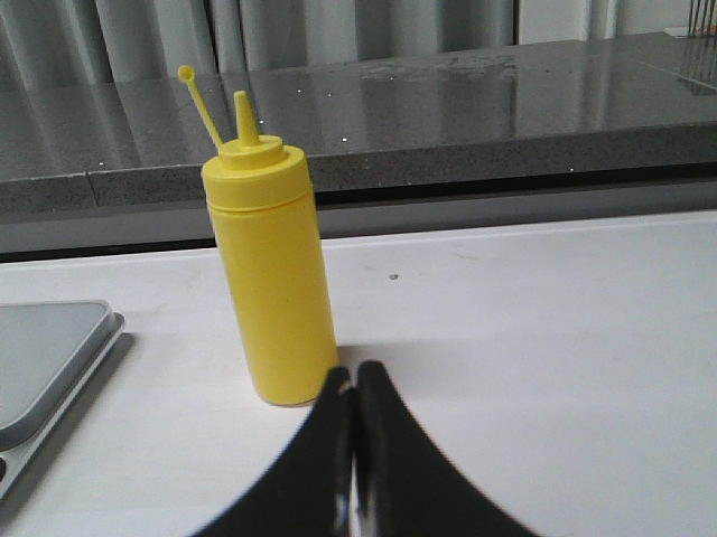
Using depth, how far is the seasoning at (271, 281) from the spot at pixel (634, 464) in mm?
227
What's the spatial distance between the spot at pixel (545, 506) and the spot at pixel (76, 88) in mm?
1108
The spot at pixel (499, 178) and the spot at pixel (27, 186): distance in mm?
485
Depth estimate for the seasoning at (271, 281), please. (in mm)
325
Depth estimate for the spot at pixel (499, 178), please. (in mm)
557
In this picture, how far from the camera is the spot at pixel (599, 25) in mm?
1043
